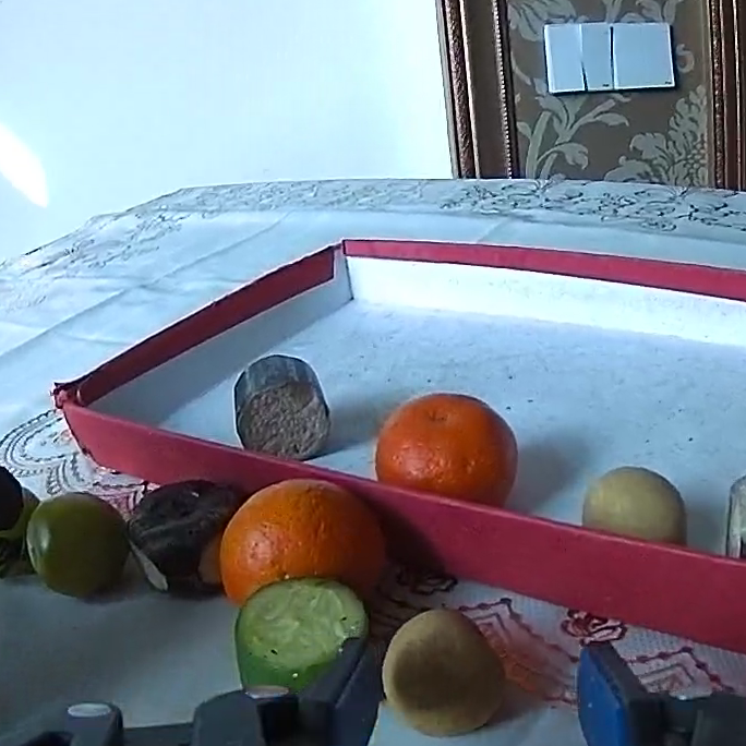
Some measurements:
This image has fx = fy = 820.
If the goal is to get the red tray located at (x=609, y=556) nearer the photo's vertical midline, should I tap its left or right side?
Right
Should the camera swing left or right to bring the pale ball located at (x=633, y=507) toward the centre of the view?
Right
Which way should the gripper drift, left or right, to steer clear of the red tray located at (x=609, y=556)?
Left
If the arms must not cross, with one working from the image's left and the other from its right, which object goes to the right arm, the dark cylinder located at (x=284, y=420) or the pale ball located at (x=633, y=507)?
The pale ball
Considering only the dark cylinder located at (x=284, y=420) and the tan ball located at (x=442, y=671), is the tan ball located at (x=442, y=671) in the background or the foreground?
The foreground
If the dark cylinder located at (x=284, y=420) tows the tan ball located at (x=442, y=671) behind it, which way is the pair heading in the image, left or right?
Left
